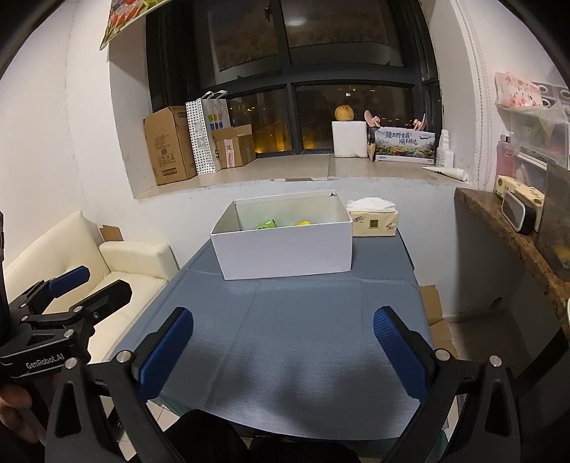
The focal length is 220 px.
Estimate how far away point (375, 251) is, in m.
0.505
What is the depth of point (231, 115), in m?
1.121
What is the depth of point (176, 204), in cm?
84.8
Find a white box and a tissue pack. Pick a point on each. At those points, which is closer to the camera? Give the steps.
White box: pixel (248, 253), depth ≈ 44.2 cm
Tissue pack: pixel (367, 224), depth ≈ 54.5 cm
Compare the depths: 44.2 < 54.5
Answer: white box
